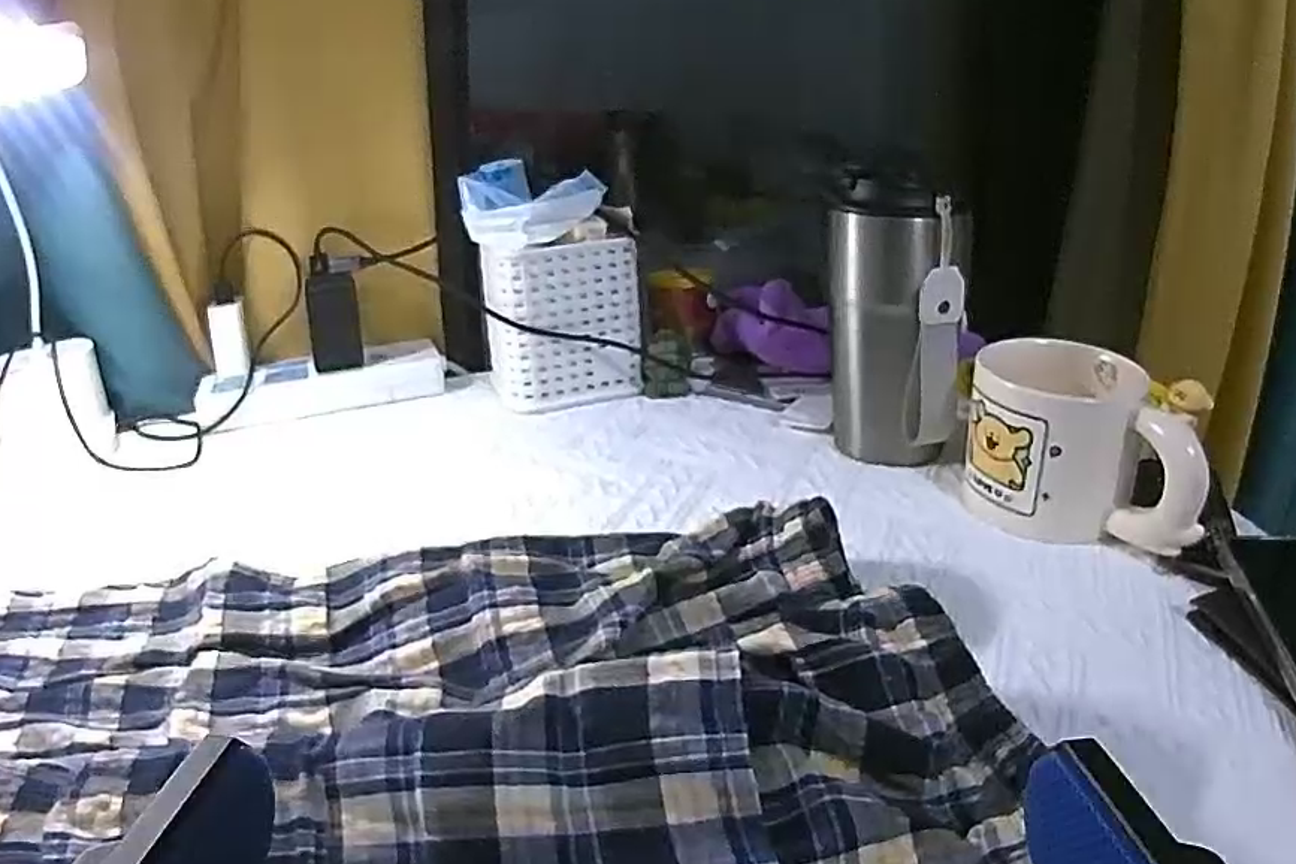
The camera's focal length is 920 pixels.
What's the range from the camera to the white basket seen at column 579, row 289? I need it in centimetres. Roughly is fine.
Somewhere near 60 centimetres.
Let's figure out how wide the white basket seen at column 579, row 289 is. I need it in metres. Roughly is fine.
0.10 metres
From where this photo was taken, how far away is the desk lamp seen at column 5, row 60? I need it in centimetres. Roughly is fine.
Around 41 centimetres.
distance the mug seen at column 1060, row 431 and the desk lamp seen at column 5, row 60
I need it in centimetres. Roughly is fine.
~62 centimetres
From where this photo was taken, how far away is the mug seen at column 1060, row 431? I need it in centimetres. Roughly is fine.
The camera is 41 centimetres from the mug seen at column 1060, row 431.
